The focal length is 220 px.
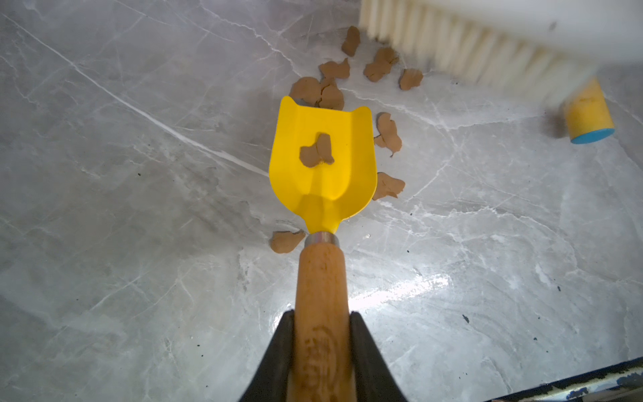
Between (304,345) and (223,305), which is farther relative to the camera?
(223,305)

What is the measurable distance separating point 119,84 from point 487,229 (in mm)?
366

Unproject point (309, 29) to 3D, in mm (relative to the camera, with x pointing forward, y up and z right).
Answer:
(213, 150, -10)

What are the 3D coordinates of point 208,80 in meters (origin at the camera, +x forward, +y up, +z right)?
(0.207, 0.102, -0.103)

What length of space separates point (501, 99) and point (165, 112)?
32.1 centimetres

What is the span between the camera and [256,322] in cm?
20.5

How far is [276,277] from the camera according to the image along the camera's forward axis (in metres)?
0.21

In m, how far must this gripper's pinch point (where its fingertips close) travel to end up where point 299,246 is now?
0.12

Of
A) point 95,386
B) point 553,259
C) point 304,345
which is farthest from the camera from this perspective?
point 553,259

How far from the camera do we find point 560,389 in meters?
0.22

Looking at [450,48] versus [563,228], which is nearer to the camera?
[450,48]

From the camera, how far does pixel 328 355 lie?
0.07 metres

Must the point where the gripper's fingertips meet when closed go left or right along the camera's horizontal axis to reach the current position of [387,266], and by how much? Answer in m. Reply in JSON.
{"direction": "right", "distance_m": 0.064}

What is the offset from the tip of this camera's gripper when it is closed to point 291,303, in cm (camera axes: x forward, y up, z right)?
(11.2, -3.9, -2.6)

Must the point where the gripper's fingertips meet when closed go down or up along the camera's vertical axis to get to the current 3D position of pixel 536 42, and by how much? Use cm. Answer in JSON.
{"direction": "up", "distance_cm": 9.0}

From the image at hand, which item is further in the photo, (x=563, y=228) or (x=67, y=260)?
(x=563, y=228)

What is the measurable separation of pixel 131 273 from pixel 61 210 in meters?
0.08

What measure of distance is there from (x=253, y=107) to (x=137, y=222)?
0.14 m

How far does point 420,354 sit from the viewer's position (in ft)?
0.70

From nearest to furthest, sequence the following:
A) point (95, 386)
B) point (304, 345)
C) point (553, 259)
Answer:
point (304, 345), point (95, 386), point (553, 259)

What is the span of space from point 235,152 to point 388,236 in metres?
0.16

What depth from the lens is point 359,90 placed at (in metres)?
0.21

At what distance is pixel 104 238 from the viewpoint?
19.9cm

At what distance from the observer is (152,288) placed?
0.20 m

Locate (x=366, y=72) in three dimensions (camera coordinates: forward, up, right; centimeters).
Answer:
(21.5, 11.3, 4.5)

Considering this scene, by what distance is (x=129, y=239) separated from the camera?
7.88 inches

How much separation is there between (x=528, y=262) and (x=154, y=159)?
0.37m
